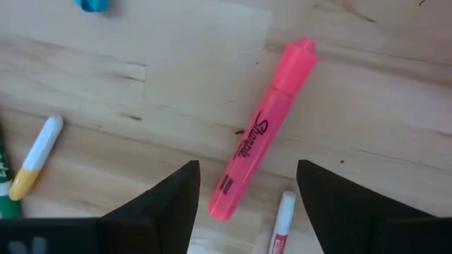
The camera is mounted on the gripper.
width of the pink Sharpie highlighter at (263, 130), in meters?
Somewhere near 0.016 meters.
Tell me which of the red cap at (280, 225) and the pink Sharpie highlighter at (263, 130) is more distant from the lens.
The red cap sits farther back.
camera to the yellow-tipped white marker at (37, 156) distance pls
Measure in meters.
Estimated at 0.172 meters.
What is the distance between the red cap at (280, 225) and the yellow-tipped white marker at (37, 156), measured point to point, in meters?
Around 0.187 meters.
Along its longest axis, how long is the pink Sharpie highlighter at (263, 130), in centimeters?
That's around 12.3 centimeters.
